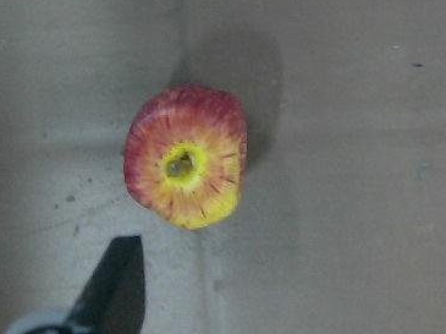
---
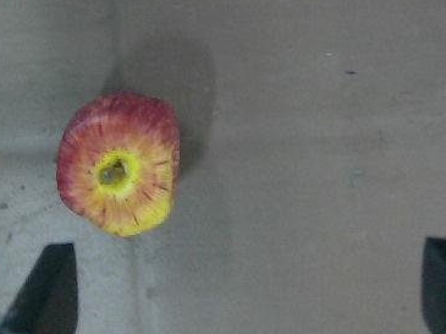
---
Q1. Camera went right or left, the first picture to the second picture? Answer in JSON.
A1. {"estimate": "right"}

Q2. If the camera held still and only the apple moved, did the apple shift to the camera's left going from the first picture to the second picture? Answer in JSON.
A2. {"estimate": "yes"}

